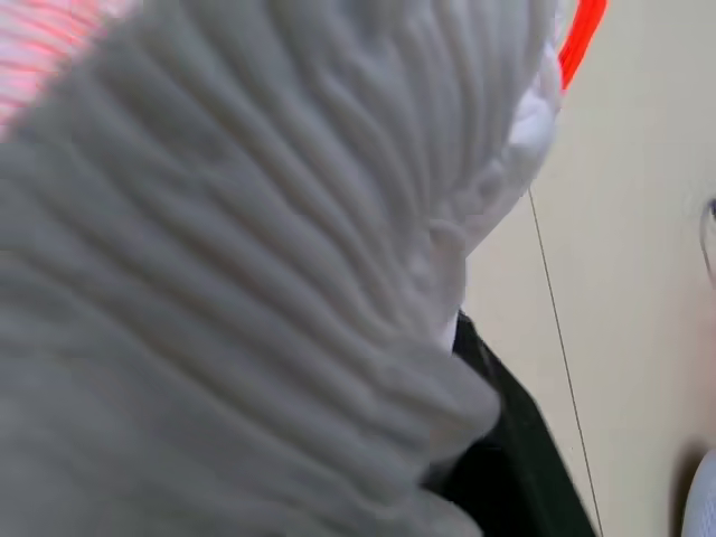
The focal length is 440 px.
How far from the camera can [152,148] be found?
6.6 cm

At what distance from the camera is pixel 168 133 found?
6.2 centimetres

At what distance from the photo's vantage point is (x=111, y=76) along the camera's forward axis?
7.4 centimetres

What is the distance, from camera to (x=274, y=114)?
0.201ft

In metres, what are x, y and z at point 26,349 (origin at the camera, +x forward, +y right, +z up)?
(0.087, -0.066, -0.016)

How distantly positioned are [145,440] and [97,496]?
0.012m

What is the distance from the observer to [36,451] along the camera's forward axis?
3.07 inches

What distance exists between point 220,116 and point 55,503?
2.45 inches

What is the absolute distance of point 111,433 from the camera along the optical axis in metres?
0.080

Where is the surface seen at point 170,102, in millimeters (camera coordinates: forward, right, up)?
(62, -26, 23)

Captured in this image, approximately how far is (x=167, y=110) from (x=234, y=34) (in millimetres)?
14

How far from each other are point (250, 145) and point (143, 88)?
0.022 metres

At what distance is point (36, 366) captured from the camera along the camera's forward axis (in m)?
0.085

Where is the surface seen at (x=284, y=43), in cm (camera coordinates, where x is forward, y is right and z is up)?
(6.2, -1.0, 3.2)

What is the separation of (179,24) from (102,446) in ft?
0.241

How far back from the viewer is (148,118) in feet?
0.224

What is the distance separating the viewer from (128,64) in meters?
0.073
